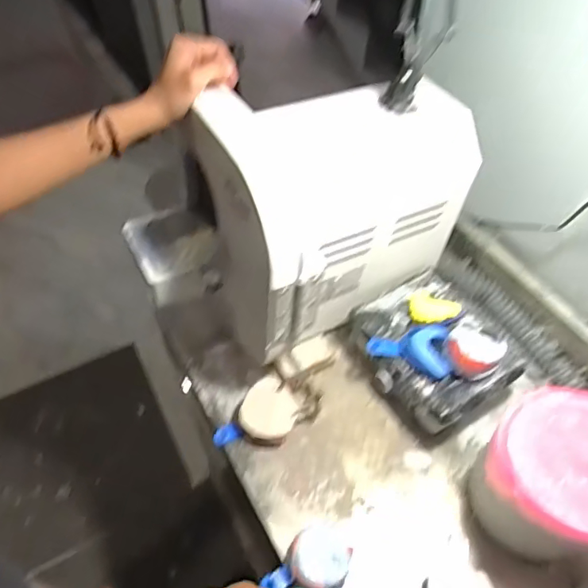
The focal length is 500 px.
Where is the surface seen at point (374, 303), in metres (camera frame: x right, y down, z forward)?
(0.121, 0.014, 0.751)

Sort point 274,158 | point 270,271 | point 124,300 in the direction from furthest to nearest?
1. point 124,300
2. point 274,158
3. point 270,271

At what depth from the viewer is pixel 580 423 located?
542 mm

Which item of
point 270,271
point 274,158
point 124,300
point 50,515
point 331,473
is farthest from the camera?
point 124,300

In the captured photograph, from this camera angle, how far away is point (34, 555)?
138.1cm

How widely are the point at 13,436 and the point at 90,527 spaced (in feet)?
1.26

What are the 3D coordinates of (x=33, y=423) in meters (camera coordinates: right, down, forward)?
(-0.829, 0.414, 1.599)

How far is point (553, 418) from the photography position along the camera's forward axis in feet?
1.81

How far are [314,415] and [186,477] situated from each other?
36.85 inches

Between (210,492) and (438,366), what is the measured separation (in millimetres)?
1032

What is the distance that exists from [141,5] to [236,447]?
1876 millimetres

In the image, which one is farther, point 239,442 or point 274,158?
point 239,442

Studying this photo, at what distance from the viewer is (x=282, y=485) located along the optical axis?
67.0 centimetres

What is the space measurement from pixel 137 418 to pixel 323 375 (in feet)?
3.56

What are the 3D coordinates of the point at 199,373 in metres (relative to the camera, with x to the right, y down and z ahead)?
(-0.148, 0.123, 0.780)

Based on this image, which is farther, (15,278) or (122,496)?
(15,278)

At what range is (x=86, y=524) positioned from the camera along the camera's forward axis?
56.97 inches

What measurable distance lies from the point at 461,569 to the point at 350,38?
261.3 cm

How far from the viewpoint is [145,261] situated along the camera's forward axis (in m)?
0.68

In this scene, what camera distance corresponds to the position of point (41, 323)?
6.098 feet

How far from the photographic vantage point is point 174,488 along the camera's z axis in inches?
59.10

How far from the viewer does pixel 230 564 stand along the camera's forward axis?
1331mm

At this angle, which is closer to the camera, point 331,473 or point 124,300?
point 331,473
